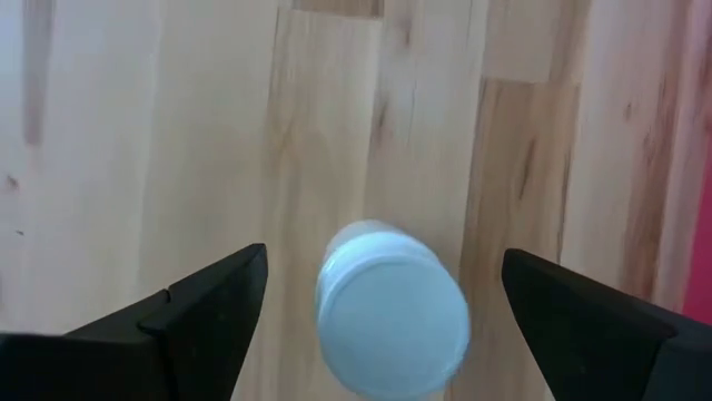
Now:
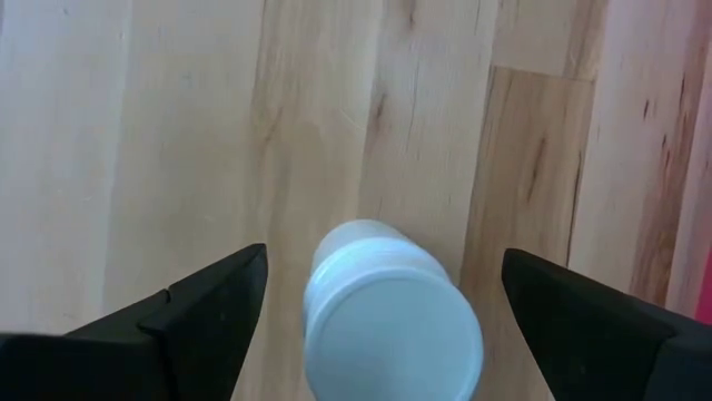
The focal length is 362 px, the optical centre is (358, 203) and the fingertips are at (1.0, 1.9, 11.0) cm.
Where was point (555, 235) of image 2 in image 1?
[547, 230]
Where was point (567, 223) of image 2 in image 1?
[558, 219]
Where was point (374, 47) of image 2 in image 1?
[375, 62]
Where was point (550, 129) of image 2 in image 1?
[538, 132]
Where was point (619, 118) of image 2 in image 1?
[603, 120]
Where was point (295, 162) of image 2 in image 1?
[306, 167]
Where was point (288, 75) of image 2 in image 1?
[298, 89]
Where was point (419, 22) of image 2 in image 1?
[415, 39]
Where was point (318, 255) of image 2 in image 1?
[328, 251]
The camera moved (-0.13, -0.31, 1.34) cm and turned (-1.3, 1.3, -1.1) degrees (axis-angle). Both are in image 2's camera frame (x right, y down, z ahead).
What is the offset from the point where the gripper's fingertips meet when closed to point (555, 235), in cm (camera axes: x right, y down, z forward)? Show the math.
In image 1: (547, 230)
Lens distortion: small
With the camera's turn undone = (547, 230) rotated by (1.3, -1.3, 1.1) degrees = (536, 225)
Parallax in x = 536 - 555 = -19 px
Pixels from centre = 536 - 358 = 178 px
Depth = (focal length · move right - pixels from centre · move ahead) / parallax = (362 · (-0.13) - 178 · 1.34) / (-19) = (-47.06 - 238.52) / (-19) = -285.58 / (-19) = 15.0 cm
Right of the camera = (x - centre x) · depth / focal length = (555 - 358) · 15.0 / 362 = 8.2 cm
Down from the camera = (y - centre y) · depth / focal length = (235 - 203) · 15.0 / 362 = 1.3 cm
Offset = (right, down, depth) - fingertips = (8.2, 1.3, 15.0) - (1.0, 1.9, 11.0) = (7.2, -0.6, 4.0) cm
Between the fingers? no
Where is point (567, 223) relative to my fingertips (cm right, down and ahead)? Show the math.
In image 1: (558, 219)
Lens distortion: small
With the camera's turn undone = (558, 219) rotated by (1.3, -1.3, 1.1) degrees = (547, 214)
Parallax in x = 547 - 567 = -20 px
Pixels from centre = 547 - 358 = 189 px
Depth = (focal length · move right - pixels from centre · move ahead) / parallax = (362 · (-0.13) - 189 · 1.34) / (-20) = (-47.06 - 253.26) / (-20) = -300.32 / (-20) = 15.0 cm
Right of the camera = (x - centre x) · depth / focal length = (567 - 358) · 15.0 / 362 = 8.7 cm
Down from the camera = (y - centre y) · depth / focal length = (223 - 203) · 15.0 / 362 = 0.8 cm
Offset = (right, down, depth) - fingertips = (8.7, 0.8, 15.0) - (1.0, 1.9, 11.0) = (7.7, -1.1, 4.0) cm
Between the fingers? no
